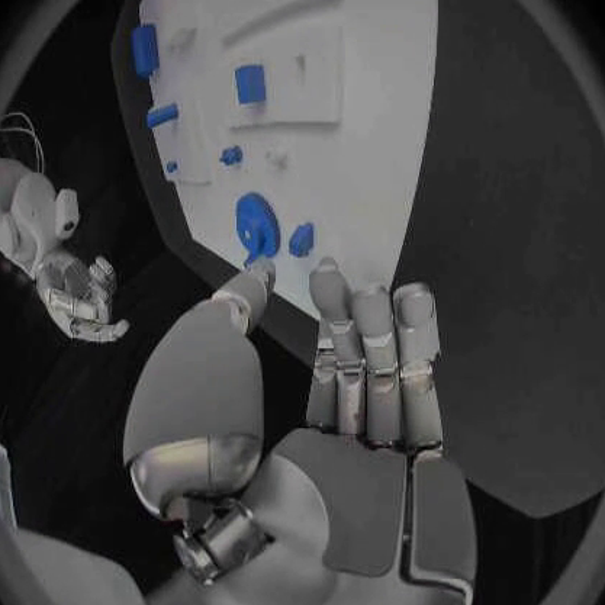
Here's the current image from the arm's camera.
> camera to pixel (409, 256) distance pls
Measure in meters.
0.129
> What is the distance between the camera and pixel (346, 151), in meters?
0.115
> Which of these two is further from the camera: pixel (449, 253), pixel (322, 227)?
pixel (322, 227)
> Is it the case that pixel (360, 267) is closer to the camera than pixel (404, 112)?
No
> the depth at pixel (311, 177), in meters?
0.142
